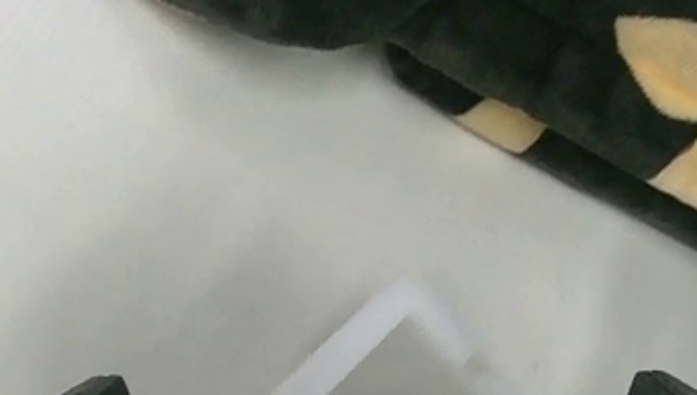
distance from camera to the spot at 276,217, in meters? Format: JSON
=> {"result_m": 0.327}
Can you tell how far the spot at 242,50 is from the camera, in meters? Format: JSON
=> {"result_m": 0.347}
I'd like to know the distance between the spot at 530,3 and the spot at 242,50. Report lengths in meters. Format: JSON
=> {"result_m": 0.109}
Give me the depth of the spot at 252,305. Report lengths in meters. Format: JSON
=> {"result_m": 0.309}
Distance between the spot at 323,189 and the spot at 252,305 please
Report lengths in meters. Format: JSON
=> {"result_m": 0.057}
